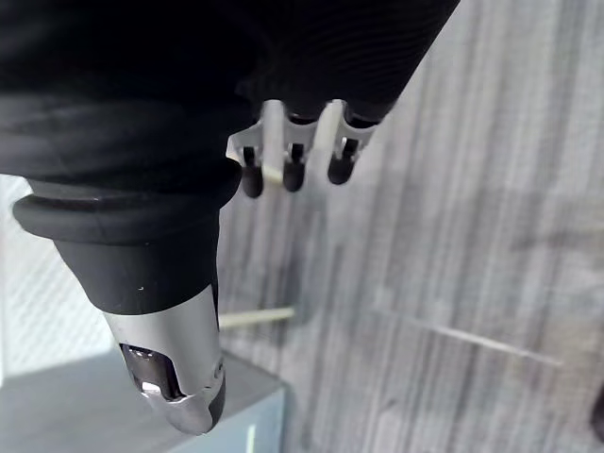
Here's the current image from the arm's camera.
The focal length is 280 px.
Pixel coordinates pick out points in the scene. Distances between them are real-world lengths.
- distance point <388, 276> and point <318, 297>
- Somewhere around 7.9 inches.
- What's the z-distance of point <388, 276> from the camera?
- It's roughly 25.6 inches from the lens.
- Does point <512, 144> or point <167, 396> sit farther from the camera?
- Point <512, 144> is farther.
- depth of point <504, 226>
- Close to 20.7 inches.
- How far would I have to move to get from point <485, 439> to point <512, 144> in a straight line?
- Estimated: 21.8 inches.
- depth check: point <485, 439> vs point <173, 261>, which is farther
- Point <485, 439> is deeper.
